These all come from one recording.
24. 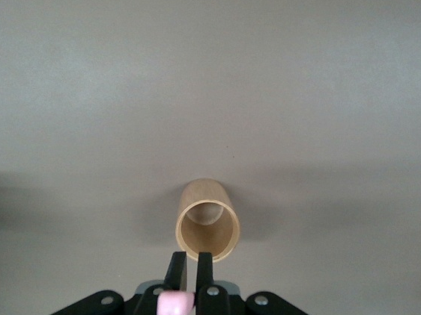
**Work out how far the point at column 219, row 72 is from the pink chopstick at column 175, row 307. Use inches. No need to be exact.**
15 inches

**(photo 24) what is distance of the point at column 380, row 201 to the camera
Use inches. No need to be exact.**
19 inches

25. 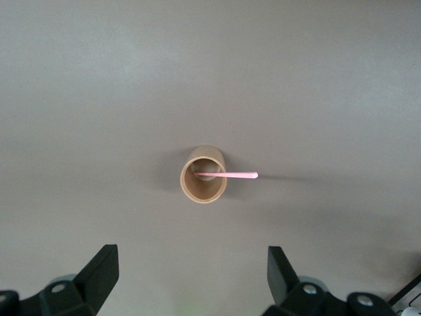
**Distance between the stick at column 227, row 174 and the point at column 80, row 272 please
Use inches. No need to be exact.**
12 inches

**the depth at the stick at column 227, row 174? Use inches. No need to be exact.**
16 inches

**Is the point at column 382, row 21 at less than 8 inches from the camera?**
nope

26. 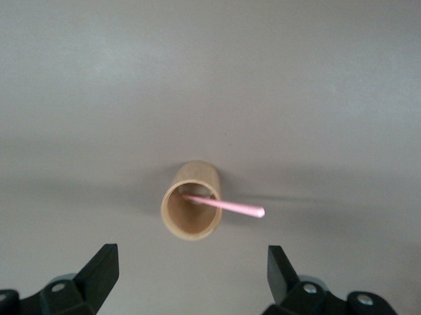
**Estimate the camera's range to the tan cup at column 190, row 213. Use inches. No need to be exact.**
16 inches

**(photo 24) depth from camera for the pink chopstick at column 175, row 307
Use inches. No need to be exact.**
4 inches

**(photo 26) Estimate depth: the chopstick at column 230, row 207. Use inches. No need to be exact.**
12 inches

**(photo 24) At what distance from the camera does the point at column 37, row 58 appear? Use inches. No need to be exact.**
17 inches

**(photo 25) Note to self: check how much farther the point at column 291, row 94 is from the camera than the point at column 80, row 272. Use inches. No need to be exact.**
16 inches

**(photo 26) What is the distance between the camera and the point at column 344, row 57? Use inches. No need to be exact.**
16 inches

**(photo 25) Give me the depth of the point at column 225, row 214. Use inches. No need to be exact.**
23 inches

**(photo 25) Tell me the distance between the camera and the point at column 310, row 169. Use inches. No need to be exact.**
22 inches

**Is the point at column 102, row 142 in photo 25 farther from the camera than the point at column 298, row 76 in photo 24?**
yep

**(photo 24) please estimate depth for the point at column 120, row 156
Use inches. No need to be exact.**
18 inches

